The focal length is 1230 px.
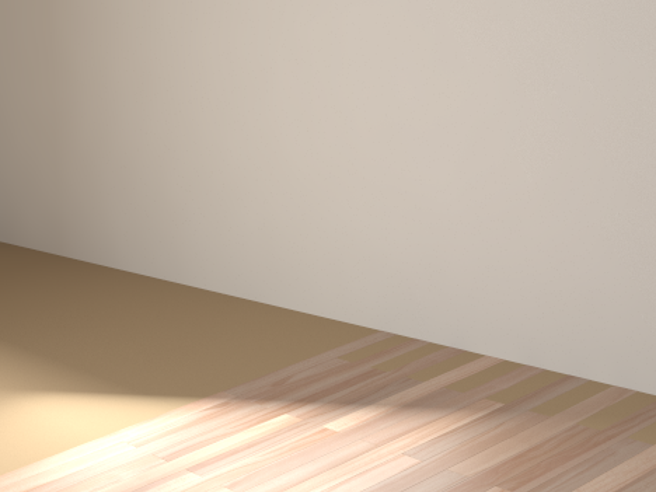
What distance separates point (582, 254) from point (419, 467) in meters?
0.83

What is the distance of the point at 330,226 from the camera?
180 inches

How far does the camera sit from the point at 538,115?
12.0 feet

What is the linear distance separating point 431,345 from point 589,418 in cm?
87

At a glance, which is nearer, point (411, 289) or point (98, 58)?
point (411, 289)

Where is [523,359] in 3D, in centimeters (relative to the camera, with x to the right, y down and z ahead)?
(62, 35, 397)

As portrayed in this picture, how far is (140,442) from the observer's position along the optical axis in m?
3.73

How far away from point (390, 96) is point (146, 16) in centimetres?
154

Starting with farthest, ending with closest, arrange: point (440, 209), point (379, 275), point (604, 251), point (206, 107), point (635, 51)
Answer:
1. point (206, 107)
2. point (379, 275)
3. point (440, 209)
4. point (604, 251)
5. point (635, 51)

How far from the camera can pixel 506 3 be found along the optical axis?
3.65m

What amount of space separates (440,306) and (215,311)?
1.15 metres

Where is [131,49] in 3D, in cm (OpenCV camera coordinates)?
(-87, -87, 539)

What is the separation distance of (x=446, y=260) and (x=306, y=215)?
74 centimetres

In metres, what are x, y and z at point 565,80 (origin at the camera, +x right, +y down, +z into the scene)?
(0.69, -0.48, 3.55)

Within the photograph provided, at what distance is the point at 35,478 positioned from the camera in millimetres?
3562

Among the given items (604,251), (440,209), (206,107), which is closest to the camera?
(604,251)

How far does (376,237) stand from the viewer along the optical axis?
173 inches

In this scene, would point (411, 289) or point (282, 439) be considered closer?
point (282, 439)

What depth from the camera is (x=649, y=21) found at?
3273 millimetres

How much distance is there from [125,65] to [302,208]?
1.30m

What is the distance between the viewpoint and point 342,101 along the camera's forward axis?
435cm

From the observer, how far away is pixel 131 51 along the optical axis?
212 inches

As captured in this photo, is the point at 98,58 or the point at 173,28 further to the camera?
the point at 98,58
